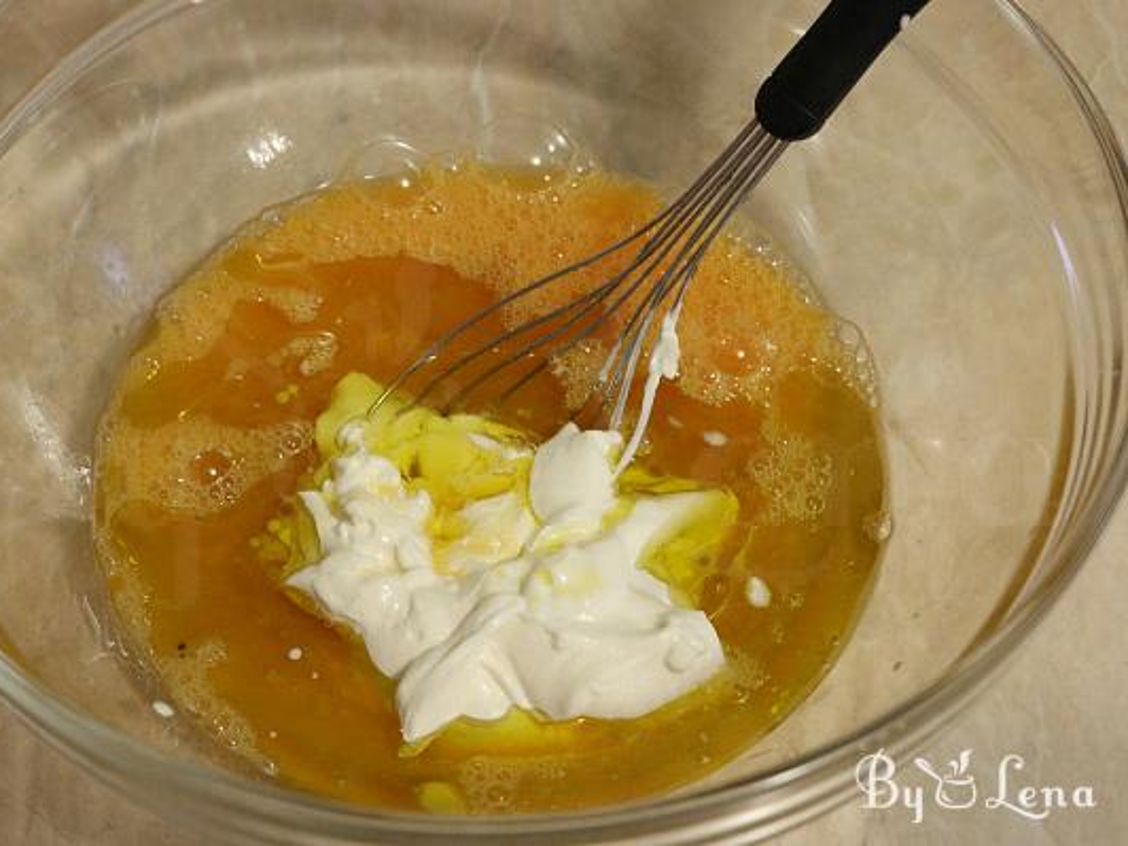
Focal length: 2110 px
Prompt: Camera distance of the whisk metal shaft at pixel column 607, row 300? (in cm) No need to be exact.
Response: It's about 46 cm away.

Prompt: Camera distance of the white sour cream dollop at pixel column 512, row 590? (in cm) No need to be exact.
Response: It's about 39 cm away.

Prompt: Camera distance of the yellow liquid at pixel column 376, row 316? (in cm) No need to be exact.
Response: It's about 46 cm away.

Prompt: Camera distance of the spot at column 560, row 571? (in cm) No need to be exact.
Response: It's about 39 cm away.

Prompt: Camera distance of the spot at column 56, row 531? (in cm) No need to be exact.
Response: It's about 42 cm away.

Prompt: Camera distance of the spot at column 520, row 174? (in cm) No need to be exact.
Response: It's about 47 cm away.

